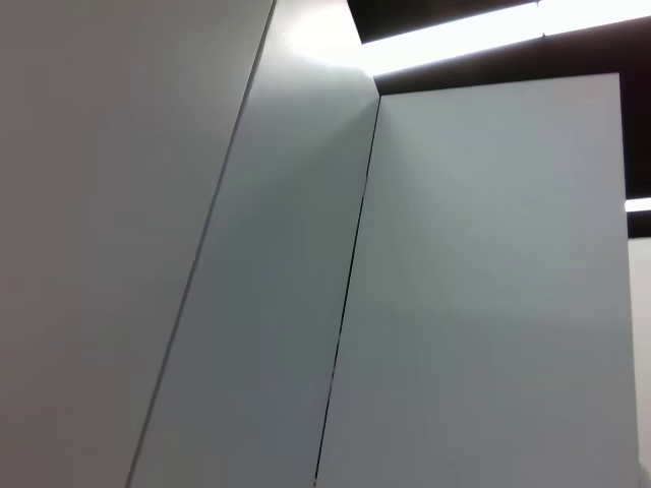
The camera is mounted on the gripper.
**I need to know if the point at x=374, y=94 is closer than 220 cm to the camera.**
Yes

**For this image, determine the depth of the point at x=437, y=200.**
100.5 cm

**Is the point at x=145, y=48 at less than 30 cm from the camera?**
No

